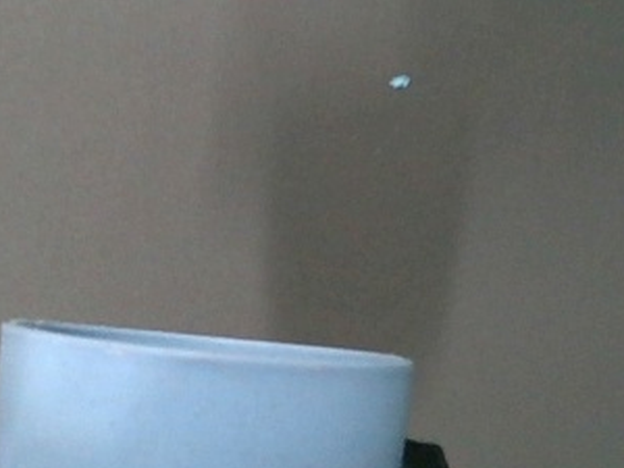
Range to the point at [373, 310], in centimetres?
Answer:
32.7 cm
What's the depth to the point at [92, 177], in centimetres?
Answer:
30.8 cm
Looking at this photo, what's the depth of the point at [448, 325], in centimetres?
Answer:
33.1 cm
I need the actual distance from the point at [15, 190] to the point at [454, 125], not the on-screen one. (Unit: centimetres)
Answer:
17.6 cm
